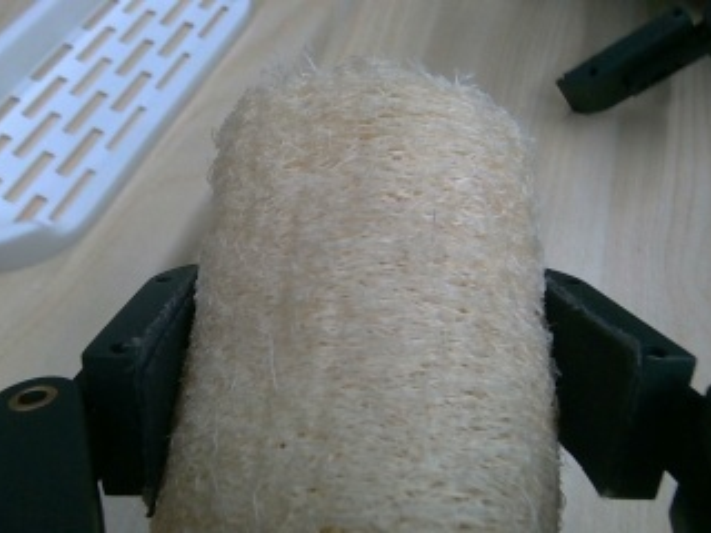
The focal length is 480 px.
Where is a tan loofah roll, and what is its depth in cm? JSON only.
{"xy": [376, 289], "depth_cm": 5.5}
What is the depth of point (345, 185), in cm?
6.0
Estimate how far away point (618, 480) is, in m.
0.069
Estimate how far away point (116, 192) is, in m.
0.163
